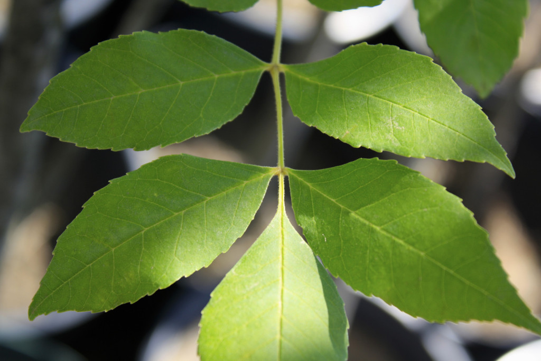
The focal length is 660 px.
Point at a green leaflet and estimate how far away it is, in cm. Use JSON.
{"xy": [150, 232], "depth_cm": 17.1}
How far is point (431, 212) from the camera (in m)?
0.163
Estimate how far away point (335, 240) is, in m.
0.174
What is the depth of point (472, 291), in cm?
15.4
